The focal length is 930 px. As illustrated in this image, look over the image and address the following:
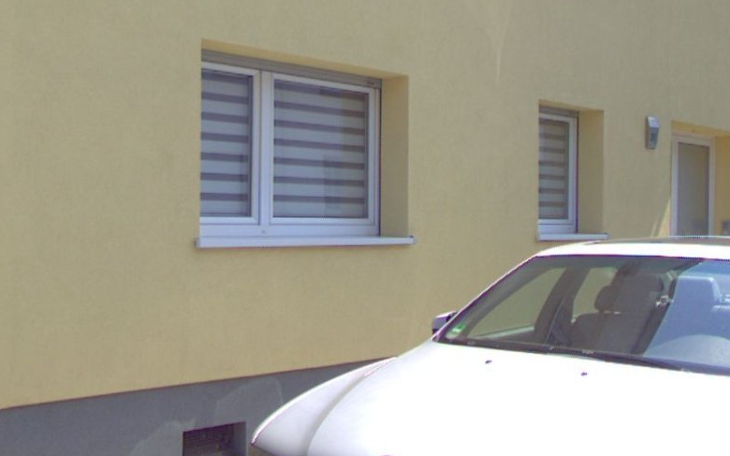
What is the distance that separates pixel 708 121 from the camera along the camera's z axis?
11.0 meters

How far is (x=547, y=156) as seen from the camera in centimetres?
949

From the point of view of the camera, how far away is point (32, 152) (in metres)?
4.44

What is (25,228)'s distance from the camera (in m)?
4.44

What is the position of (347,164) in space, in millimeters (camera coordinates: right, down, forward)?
(-150, -467, 7189)

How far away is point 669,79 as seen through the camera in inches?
404

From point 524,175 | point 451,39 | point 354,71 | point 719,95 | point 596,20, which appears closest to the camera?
point 354,71

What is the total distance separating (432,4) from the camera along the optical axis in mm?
7056

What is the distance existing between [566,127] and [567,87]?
89 cm

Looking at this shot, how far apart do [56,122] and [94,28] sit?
561 mm

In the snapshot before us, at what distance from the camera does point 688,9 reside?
10.6m

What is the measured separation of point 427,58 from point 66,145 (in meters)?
3.20

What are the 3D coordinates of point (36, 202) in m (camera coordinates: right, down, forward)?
(-1.65, -0.12, 4.48)

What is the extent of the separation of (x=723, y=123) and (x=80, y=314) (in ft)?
28.8

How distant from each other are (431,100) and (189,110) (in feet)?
7.69

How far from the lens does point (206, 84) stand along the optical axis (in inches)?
229

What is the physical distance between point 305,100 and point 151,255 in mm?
1919

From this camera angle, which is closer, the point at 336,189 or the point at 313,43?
the point at 313,43

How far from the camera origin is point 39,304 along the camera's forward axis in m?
4.50

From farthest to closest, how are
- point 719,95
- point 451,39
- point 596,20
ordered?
point 719,95, point 596,20, point 451,39

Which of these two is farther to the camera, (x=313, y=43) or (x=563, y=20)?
(x=563, y=20)

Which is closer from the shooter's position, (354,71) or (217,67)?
(217,67)

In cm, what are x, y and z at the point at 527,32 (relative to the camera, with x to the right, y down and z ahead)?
(131, -157, 808)
